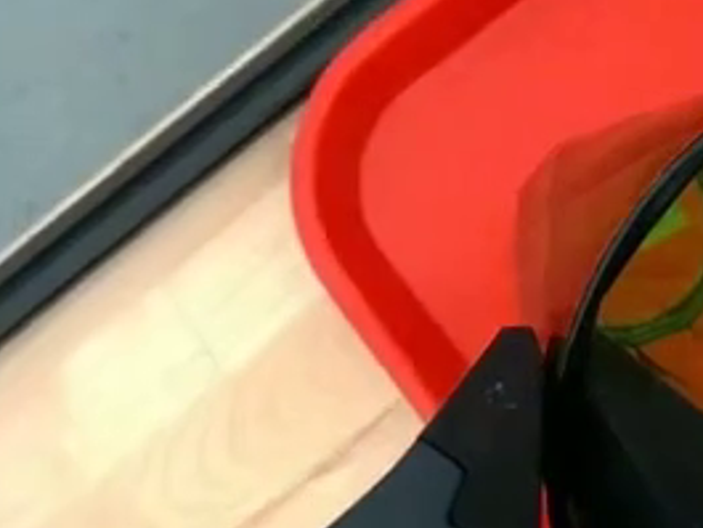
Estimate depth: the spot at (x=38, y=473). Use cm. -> 36.8
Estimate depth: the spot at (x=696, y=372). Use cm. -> 14.5
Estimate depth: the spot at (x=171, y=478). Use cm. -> 35.4
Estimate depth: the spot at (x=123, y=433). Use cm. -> 35.8
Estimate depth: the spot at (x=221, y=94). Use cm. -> 34.0
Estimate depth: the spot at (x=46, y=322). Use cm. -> 36.8
